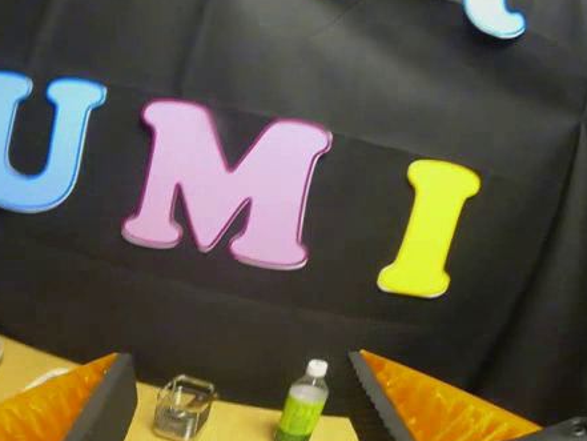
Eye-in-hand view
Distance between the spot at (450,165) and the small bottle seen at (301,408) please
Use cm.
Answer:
57.0 cm
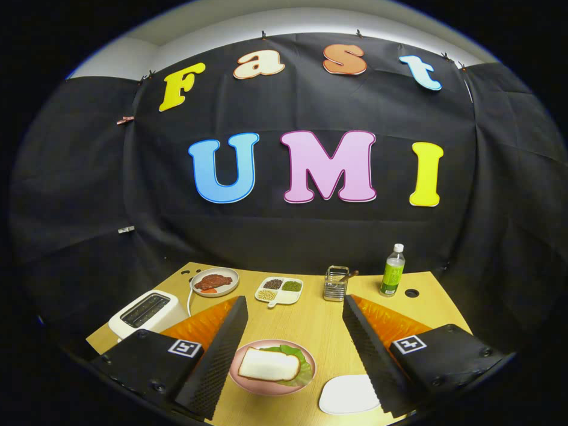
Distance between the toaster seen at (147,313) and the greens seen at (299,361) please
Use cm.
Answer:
38.6 cm
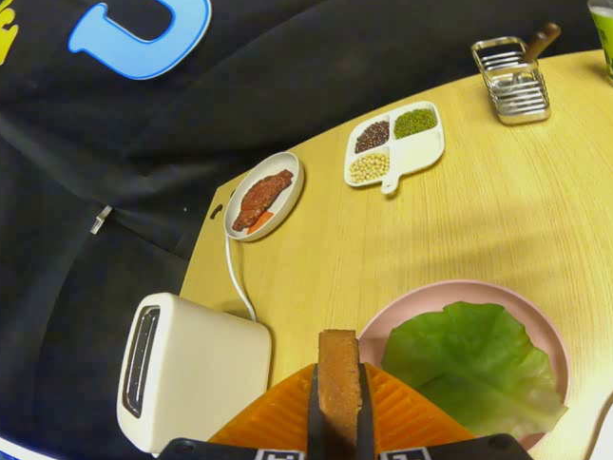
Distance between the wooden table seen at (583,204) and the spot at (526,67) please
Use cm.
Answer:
18.2 cm
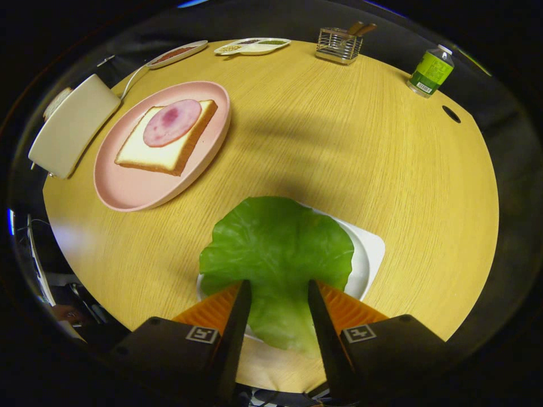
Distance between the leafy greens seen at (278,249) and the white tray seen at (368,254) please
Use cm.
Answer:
8.0 cm
